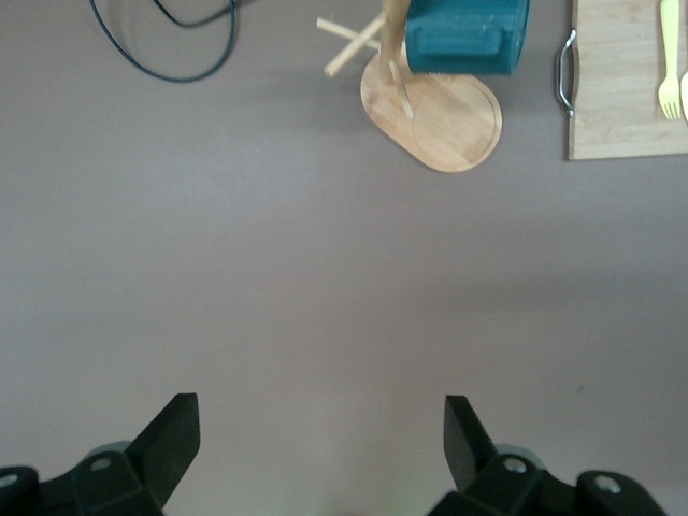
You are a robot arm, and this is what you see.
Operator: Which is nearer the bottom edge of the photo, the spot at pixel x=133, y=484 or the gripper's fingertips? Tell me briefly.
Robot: The spot at pixel x=133, y=484 is closer to the bottom edge than the gripper's fingertips.
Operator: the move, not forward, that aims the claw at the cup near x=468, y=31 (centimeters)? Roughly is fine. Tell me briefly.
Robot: Adjust 12 centimetres to the right and 25 centimetres up.
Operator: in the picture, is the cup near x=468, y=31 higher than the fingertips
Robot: Yes.
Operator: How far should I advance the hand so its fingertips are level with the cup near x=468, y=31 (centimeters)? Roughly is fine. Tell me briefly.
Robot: Roughly 22 centimetres ahead of the tips.
